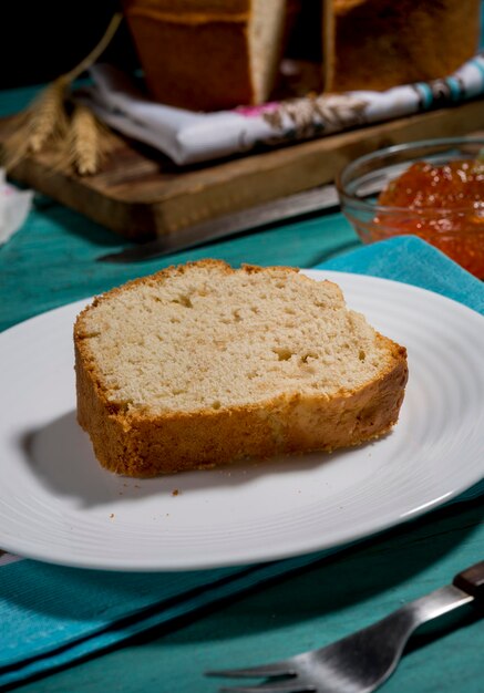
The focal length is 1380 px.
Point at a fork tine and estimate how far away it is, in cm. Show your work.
Position in the image: (257, 671)
Endpoints: (205, 674), (294, 669)
Size in pixels = √((294 − 205)² + (674 − 669)²) = 89 px
Physical size ≈ 2.4 cm
Distance from the camera = focal length × physical size ÷ size in pixels = 1380 × 2.4 ÷ 89 = 37.2 cm
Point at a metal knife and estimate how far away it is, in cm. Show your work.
Position in the image: (229, 225)
Endpoints: (99, 260), (336, 194)
Size in pixels = √((336 − 99)² + (260 − 194)²) = 246 px
Physical size ≈ 12.3 cm
Distance from the camera = focal length × physical size ÷ size in pixels = 1380 × 12.3 ÷ 246 = 69.0 cm
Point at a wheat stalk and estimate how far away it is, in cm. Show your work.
Position in the image: (85, 142)
Endpoints: (83, 175), (86, 106)
Size in pixels = √((86 − 83)² + (175 − 106)²) = 69 px
Physical size ≈ 3.9 cm
Distance from the camera = focal length × physical size ÷ size in pixels = 1380 × 3.9 ÷ 69 = 78.0 cm
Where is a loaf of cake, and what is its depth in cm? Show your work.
Position in the image: (230, 370)
Endpoints: (78, 373), (407, 366)
Size in pixels = √((407 − 78)² + (373 − 366)²) = 329 px
Physical size ≈ 11.0 cm
Distance from the camera = focal length × physical size ÷ size in pixels = 1380 × 11.0 ÷ 329 = 46.1 cm
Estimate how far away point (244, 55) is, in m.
0.780
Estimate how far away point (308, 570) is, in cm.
41.7
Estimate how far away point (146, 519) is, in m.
0.426
